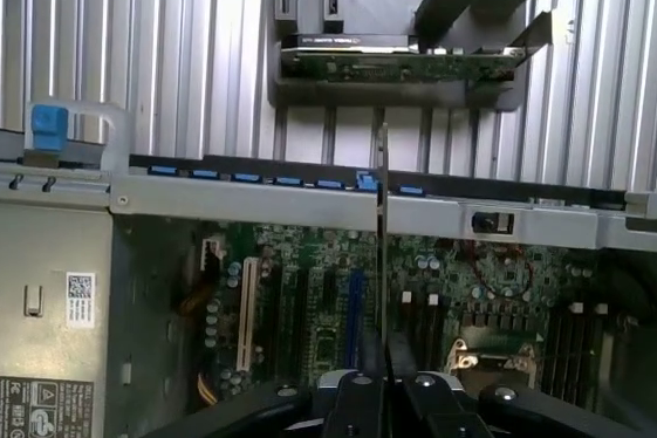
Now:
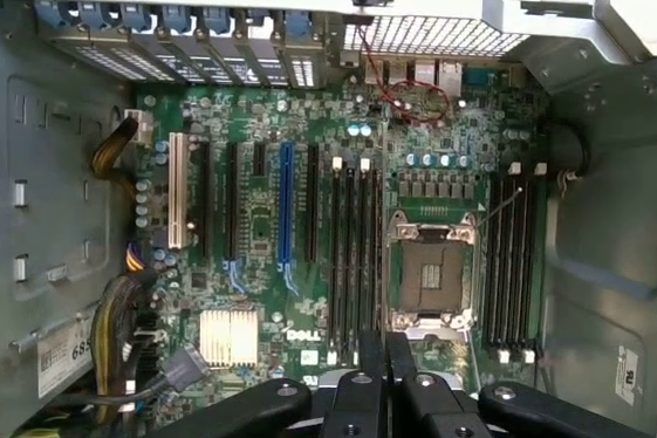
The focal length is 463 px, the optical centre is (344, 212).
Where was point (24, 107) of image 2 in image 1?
[134, 287]
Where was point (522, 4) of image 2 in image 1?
[627, 220]
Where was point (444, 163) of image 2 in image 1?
[507, 295]
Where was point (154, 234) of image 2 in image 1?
[220, 354]
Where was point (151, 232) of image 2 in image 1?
[218, 352]
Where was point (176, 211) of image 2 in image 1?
[246, 335]
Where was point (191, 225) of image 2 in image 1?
[259, 348]
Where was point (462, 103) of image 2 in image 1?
hidden
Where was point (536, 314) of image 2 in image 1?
out of view
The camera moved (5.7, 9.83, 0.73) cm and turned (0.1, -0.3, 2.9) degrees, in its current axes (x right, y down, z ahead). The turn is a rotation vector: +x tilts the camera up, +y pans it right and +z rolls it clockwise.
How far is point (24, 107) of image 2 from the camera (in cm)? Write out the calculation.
Match in image 1: (134, 287)
Lens distortion: small
Without the rotation = (134, 287) rotated by (-0.1, 0.3, -2.9) degrees = (141, 298)
Shift in y = 298 − 107 = 191 px
Pixels from centre = 298 − 212 = 86 px
Depth = (focal length × move down − pixels from centre × move ahead) / shift = (463 × 9.83 − 86 × 0.73) / 191 = (4551.29 − 62.78) / 191 = 4488.51 / 191 = 23.5 cm
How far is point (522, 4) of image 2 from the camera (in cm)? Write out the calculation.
Match in image 1: (627, 220)
Lens distortion: small
Without the rotation = (627, 220) rotated by (-0.1, 0.3, -2.9) degrees = (630, 206)
Shift in y = 206 − 4 = 202 px
Pixels from centre = 206 − 212 = -6 px
Depth = (focal length × move down − pixels from centre × move ahead) / shift = (463 × 9.83 − (-6) × 0.73) / 202 = (4551.29 − (-4.38)) / 202 = 4555.67 / 202 = 22.6 cm
